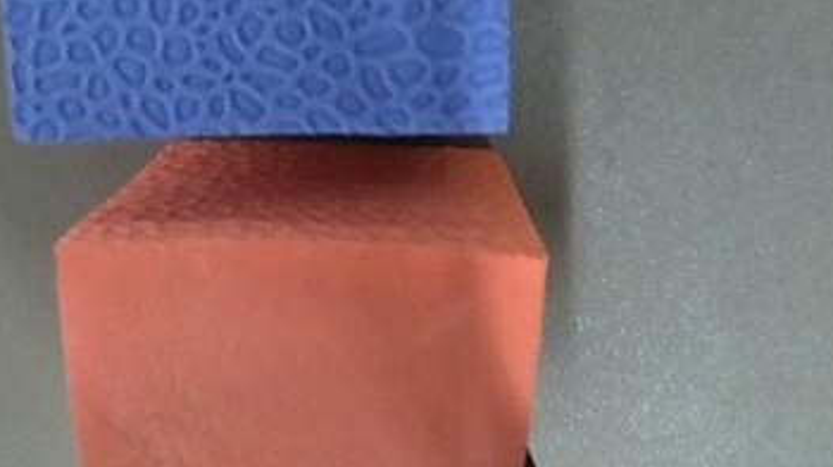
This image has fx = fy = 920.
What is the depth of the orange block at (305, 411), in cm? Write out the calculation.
Actual size: about 5.4 cm
Opposite edges: (72, 411), (529, 411)
Size in the image = 529 - 72 = 457 px
Depth = focal length * actual size / size in the image = 920 * 5.4 / 457 = 10.9 cm
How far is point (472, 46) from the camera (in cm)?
10.0
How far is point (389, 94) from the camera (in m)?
0.101
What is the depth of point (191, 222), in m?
0.109
